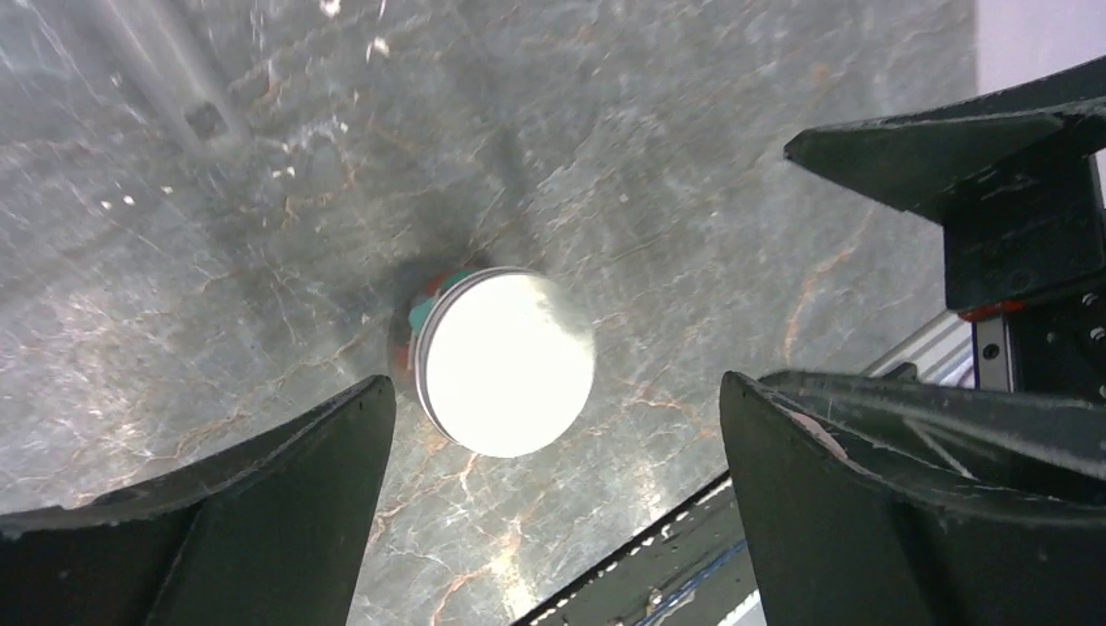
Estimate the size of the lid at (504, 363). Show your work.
Physical span: about 7.9 cm
Opposite edges: (464, 445), (547, 279)
Span in pixels = sqrt((547 - 464)^2 + (445 - 279)^2) = 186 px
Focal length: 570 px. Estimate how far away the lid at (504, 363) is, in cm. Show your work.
Distance from the camera = focal length * physical span / span in pixels = 570 * 7.9 / 186 = 24.2 cm
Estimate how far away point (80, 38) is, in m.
0.205
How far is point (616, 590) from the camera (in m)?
0.389
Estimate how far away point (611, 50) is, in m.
0.327
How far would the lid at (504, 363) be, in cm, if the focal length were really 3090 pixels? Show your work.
Distance from the camera = focal length * physical span / span in pixels = 3090 * 7.9 / 186 = 131.2 cm
